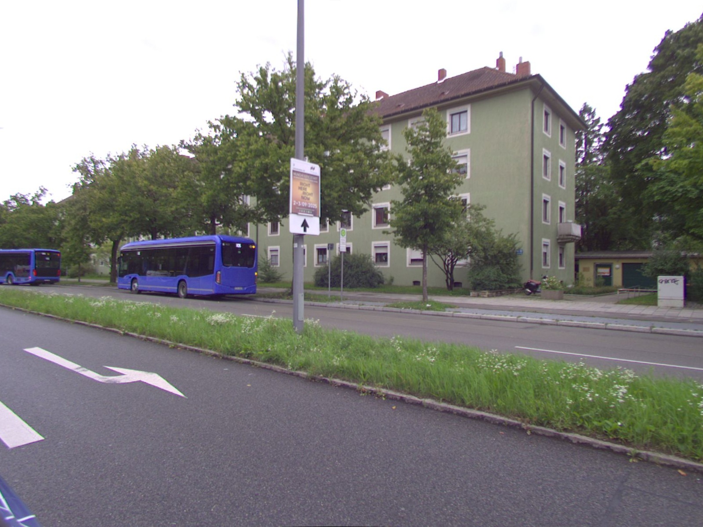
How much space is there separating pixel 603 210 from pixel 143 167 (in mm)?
37934

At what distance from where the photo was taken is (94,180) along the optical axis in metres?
37.1

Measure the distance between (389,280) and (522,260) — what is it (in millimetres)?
9867

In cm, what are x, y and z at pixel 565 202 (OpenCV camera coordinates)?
(1590, -442, 3309)

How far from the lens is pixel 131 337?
345 inches

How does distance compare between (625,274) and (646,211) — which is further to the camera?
(625,274)

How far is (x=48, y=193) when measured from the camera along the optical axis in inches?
2193

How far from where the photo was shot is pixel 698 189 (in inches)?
656

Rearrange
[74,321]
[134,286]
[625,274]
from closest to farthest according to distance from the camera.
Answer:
[74,321], [134,286], [625,274]

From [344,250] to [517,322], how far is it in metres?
9.22

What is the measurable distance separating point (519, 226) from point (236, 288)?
678 inches

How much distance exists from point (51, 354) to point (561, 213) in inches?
1317

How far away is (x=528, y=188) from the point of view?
26.9 meters

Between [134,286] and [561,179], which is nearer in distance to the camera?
[134,286]

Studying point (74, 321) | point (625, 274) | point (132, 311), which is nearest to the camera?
point (132, 311)

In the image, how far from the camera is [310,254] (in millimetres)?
38642

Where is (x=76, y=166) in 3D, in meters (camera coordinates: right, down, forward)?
(-24.32, -8.36, 38.01)

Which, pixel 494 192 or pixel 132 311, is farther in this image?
pixel 494 192

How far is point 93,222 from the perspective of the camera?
35.8 meters

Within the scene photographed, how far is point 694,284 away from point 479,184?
545 inches

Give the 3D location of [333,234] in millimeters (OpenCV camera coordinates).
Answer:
(-1506, -2347, 36912)

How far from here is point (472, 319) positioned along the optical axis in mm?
15398

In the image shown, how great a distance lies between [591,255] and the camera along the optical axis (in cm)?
3708
